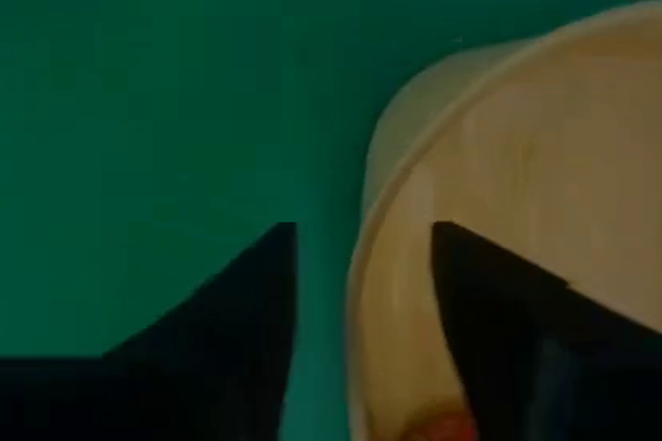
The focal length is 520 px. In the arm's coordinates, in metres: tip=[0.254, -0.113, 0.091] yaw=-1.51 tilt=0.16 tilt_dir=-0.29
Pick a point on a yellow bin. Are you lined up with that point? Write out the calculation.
Yellow bin: pixel (609, 142)
Going straight down, the gripper lands at: (325, 157)
Offset right in the picture: about 0.103 m
Offset up in the picture: about 0.007 m
Picture right, in the arm's axes = (cos(yaw), sin(yaw)) = (cos(-1.51), sin(-1.51)) = (0.061, -0.998)
Picture up, in the arm's axes = (-sin(yaw), cos(yaw)) = (0.998, 0.061)
Move = offset right * picture right + offset up * picture up = 0.103 * (0.061, -0.998) + 0.007 * (0.998, 0.061) = (0.013, -0.102) m
Target = tip + move = (0.254, -0.113) + (0.013, -0.102) = (0.267, -0.215) m
Length of the move = sqrt(0.013^2 + (-0.102)^2) = 0.103 m
Lined up (within 0.02 m)? 0.103 >= 0.02, so no
